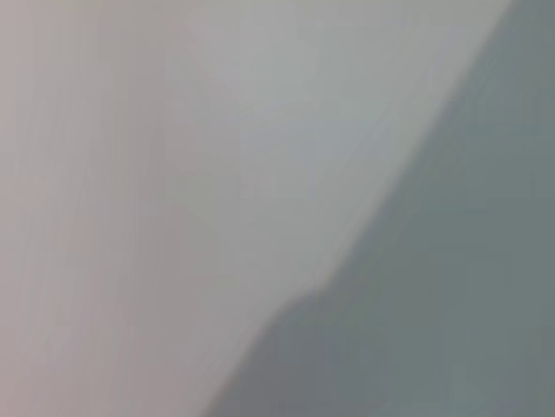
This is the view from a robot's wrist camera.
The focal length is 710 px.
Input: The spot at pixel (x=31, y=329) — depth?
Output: around 306 mm
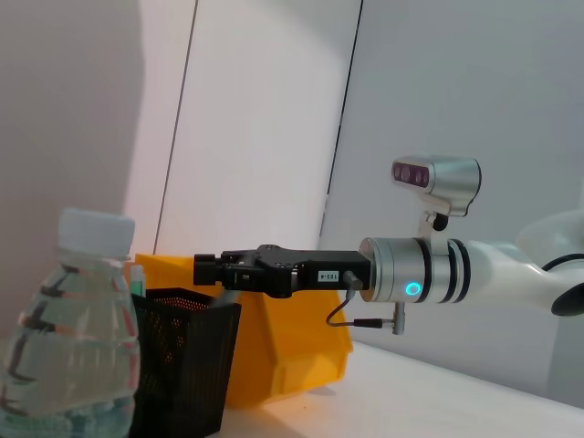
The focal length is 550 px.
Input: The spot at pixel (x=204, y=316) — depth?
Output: around 425 mm
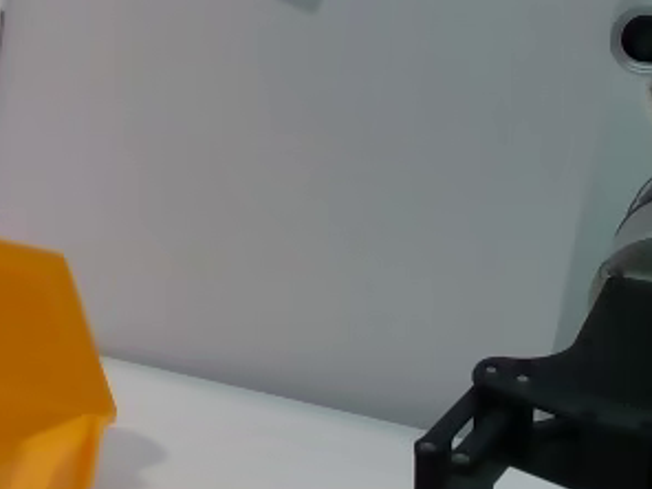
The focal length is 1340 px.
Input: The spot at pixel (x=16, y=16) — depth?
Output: around 894 mm
